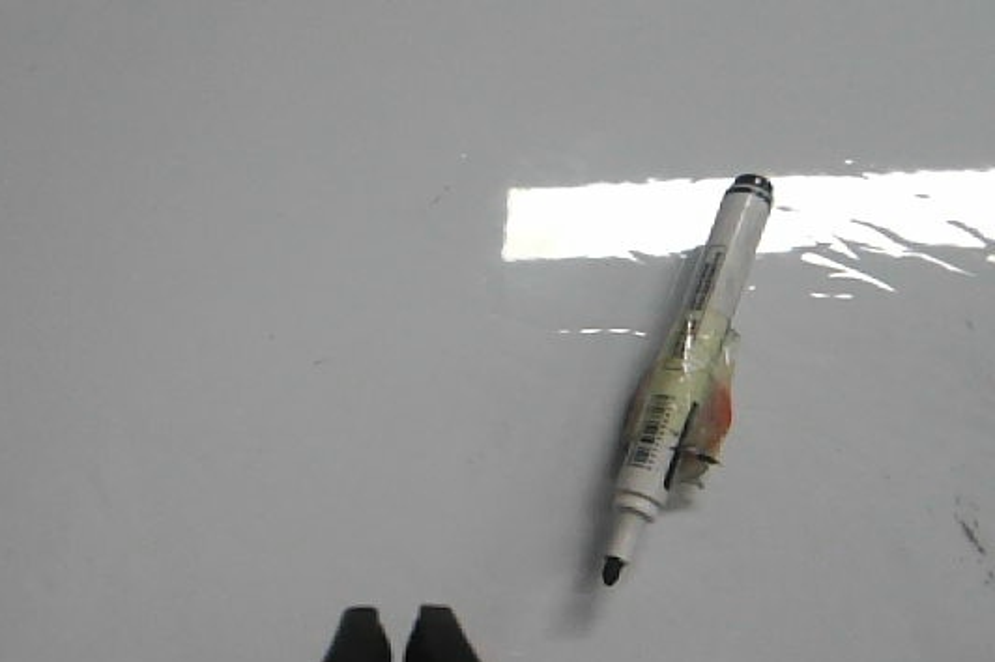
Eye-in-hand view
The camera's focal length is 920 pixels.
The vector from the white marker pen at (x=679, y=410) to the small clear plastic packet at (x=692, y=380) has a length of 1.1 centimeters.
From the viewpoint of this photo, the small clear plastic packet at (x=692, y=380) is 27.0 centimeters away.
